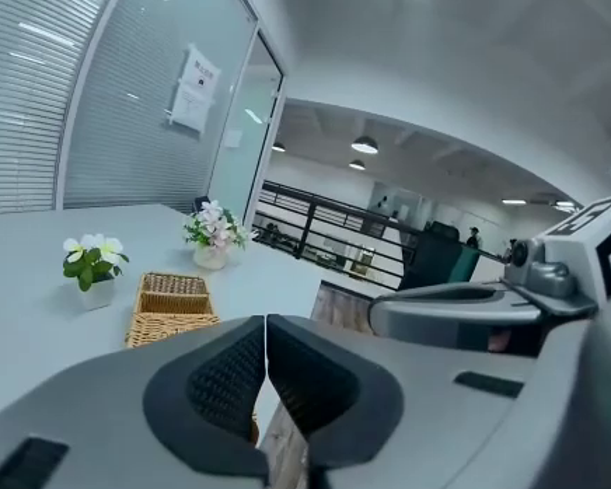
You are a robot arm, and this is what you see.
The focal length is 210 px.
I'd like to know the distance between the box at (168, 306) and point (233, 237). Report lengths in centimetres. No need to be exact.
I get 30 cm.
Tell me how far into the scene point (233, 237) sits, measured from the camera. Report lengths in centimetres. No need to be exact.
About 59 cm.
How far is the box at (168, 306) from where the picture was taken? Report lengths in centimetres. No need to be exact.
The depth is 32 cm.
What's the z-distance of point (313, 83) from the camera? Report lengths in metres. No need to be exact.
2.21 m from the camera.
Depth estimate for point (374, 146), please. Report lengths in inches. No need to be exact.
Somewhere near 141 in.
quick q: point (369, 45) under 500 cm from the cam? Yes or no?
yes
